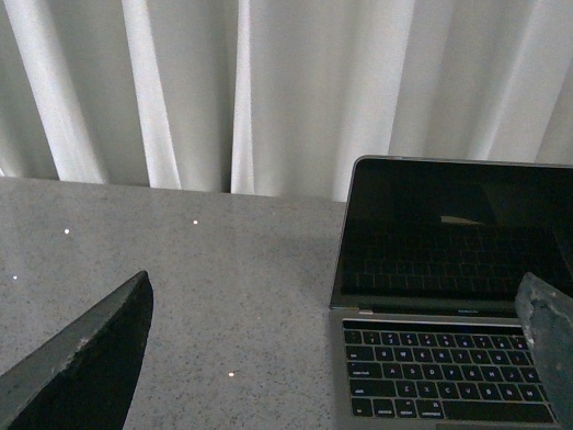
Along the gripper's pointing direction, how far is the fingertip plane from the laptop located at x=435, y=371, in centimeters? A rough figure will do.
20 cm ahead.
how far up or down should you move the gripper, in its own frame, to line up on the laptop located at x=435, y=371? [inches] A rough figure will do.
It's 11 in down.
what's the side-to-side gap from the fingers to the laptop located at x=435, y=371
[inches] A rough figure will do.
Looks like 5 in to the right.
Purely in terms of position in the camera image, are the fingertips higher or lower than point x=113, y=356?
The fingertips are higher in the camera image.
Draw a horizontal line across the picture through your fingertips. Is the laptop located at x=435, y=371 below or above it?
The laptop located at x=435, y=371 appears below the fingertips in the picture.
